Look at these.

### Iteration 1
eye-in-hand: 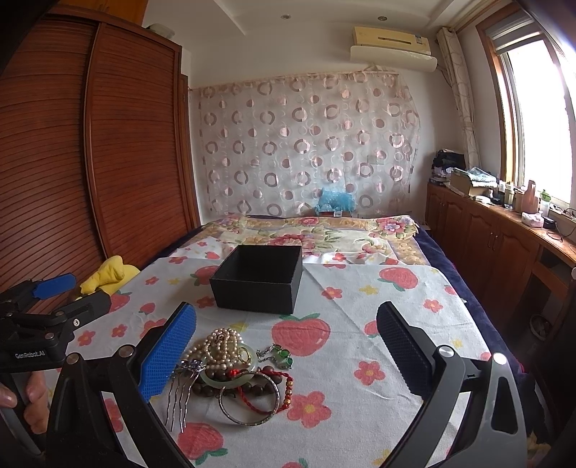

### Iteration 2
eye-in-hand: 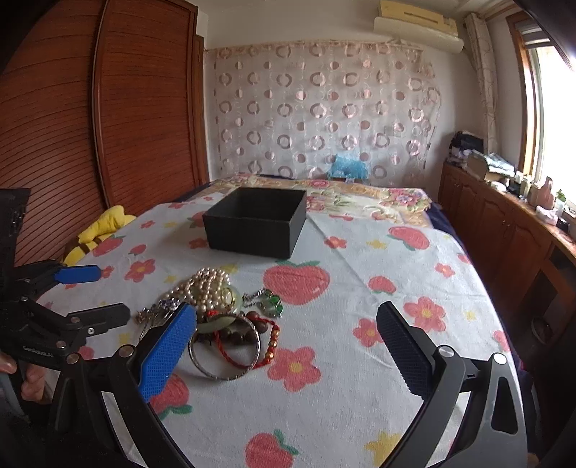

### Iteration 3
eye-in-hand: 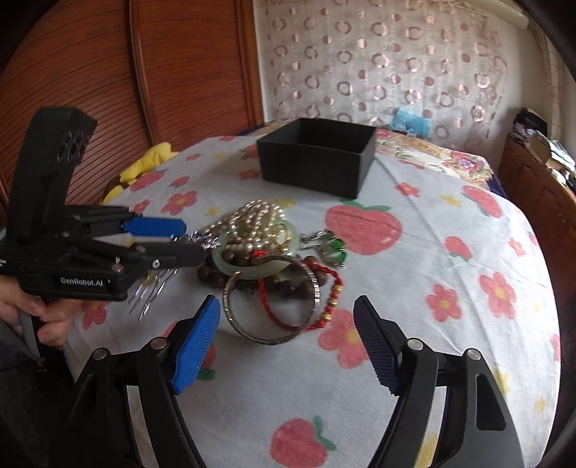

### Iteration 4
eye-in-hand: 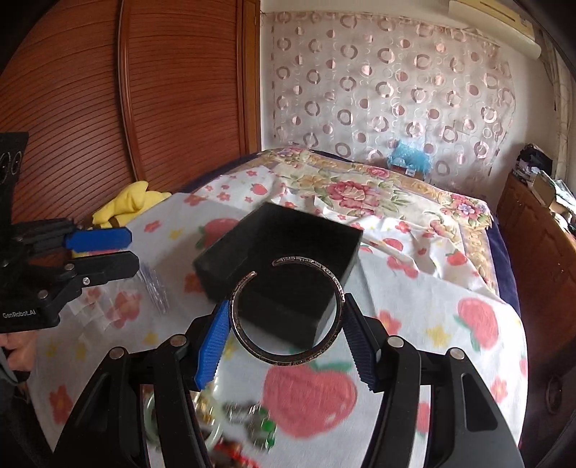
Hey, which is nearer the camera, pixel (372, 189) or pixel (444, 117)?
pixel (372, 189)

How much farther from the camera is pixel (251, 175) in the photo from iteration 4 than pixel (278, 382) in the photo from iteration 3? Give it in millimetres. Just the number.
908

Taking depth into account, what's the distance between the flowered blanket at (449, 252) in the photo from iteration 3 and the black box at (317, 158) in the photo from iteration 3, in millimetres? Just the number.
168

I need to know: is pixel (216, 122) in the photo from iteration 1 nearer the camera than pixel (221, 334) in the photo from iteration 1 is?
no

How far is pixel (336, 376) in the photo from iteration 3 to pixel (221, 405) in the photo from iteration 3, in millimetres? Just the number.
73

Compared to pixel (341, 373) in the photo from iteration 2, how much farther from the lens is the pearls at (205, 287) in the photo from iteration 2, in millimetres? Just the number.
63

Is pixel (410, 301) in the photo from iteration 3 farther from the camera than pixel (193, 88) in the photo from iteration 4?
no

